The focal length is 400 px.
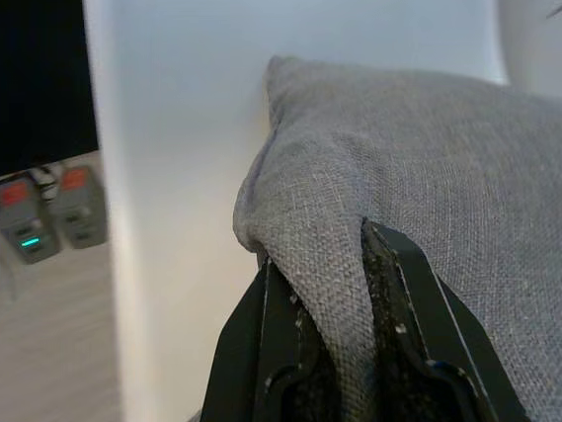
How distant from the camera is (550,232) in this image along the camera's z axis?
0.112 meters

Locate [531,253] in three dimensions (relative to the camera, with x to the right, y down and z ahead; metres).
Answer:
(0.068, 0.012, 0.107)

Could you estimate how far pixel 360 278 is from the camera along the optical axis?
0.073 metres

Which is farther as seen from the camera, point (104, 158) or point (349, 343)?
point (104, 158)

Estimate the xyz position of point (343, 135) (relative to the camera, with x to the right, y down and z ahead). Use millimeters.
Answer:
(20, -24, 130)

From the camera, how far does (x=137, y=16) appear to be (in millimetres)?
294

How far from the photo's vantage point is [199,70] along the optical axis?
1.105 ft

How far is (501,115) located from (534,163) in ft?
0.109

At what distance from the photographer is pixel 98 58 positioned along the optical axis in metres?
0.291

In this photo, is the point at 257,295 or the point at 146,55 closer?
the point at 257,295

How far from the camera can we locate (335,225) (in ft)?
0.265

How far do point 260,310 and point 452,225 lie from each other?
0.068 metres

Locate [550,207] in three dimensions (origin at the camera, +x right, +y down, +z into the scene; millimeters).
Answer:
(81, -1, 118)

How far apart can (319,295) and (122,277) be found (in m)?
0.277

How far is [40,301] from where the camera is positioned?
0.823 metres

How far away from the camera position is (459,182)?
0.123m

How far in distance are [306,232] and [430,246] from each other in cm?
4.6

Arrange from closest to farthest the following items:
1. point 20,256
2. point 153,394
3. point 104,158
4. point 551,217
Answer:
point 551,217 → point 153,394 → point 104,158 → point 20,256

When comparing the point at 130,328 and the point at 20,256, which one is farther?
the point at 20,256

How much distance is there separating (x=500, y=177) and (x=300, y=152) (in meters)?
0.064

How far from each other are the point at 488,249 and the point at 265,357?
75mm

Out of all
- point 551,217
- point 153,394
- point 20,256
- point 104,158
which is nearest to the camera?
point 551,217

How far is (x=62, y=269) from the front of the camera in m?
0.859
